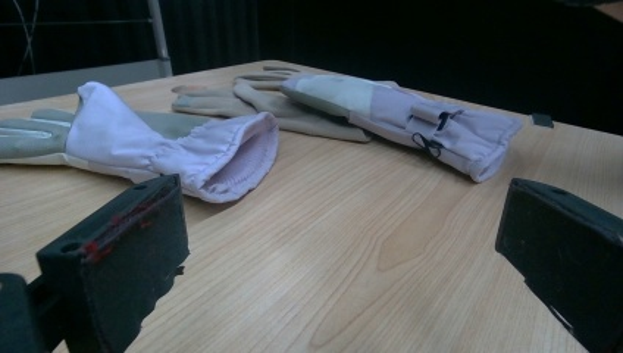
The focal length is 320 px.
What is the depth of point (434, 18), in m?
0.549
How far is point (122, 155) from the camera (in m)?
0.226
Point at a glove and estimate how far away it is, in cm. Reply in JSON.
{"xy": [463, 136], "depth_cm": 26.6}
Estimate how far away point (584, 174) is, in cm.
28.2
